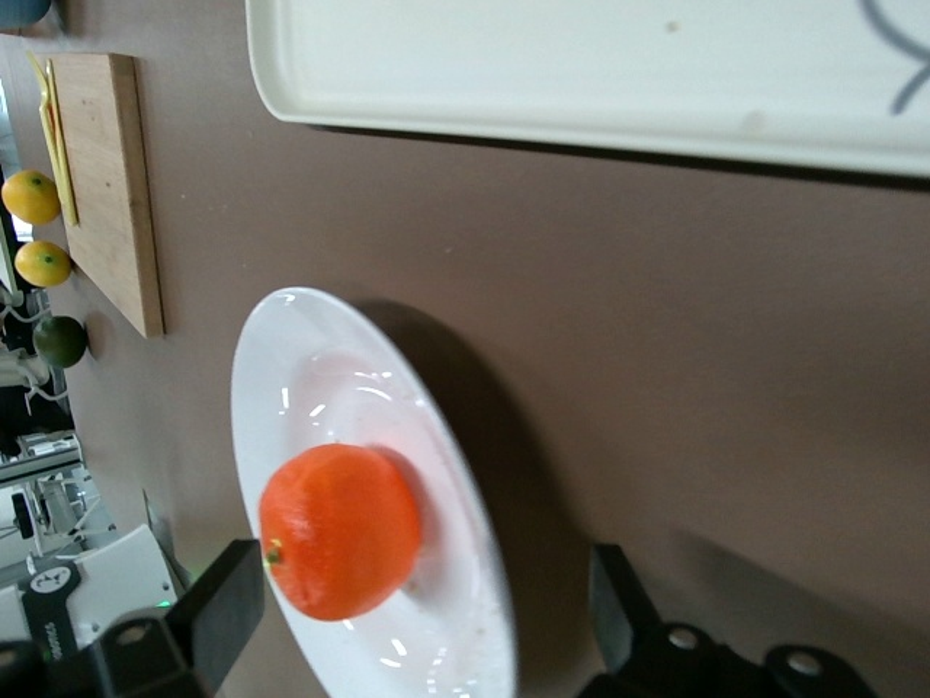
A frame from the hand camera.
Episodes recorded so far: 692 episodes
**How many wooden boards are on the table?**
One

**How far am I from the orange at pixel (342, 530), measured at the fingertips? (Unit: inches) Leave out the unit.**
2.6

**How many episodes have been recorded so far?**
So far, 692 episodes have been recorded.

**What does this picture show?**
A robot gripper is near a white dish holding an orange-coloured fruit on a brown tabletop, with a white tray, a wooden board and more fruit around it.

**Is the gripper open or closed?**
Open

